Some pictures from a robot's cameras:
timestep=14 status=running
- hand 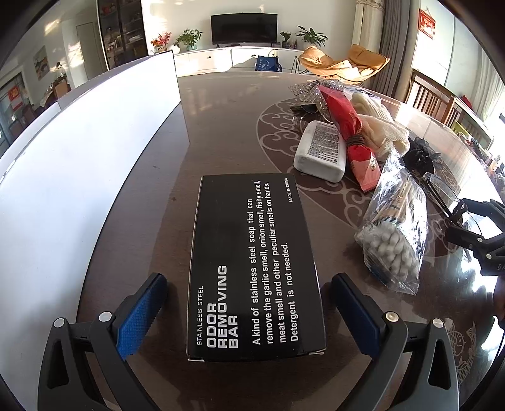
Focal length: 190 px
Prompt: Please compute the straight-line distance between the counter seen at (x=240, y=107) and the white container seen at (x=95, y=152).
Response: around 18.9 cm

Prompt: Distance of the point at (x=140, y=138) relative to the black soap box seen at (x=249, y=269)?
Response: around 17.7 cm

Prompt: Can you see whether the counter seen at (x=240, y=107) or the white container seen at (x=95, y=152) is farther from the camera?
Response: the counter

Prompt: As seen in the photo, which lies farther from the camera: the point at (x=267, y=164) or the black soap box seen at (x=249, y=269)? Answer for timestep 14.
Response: the point at (x=267, y=164)

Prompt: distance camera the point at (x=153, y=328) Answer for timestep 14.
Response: around 8.3 cm

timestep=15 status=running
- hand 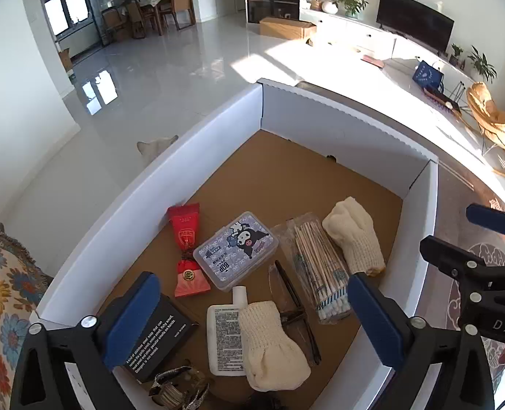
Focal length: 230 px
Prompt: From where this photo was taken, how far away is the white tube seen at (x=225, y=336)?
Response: around 21.9 cm

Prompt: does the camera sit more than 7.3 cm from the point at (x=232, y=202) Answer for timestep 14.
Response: yes

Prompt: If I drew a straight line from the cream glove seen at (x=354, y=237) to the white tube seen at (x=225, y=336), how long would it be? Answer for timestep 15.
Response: around 19.0 cm

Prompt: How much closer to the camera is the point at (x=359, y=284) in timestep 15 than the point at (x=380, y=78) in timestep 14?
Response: 157.5 cm

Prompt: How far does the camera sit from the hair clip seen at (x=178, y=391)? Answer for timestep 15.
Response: around 18.2 cm

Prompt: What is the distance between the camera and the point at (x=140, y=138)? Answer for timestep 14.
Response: around 16.7 cm

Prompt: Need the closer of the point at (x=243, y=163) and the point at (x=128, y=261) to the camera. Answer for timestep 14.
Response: the point at (x=128, y=261)

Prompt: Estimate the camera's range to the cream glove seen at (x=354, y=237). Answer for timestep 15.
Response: around 25.2 cm

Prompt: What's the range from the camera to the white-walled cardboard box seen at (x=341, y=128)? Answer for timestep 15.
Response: around 30.8 cm

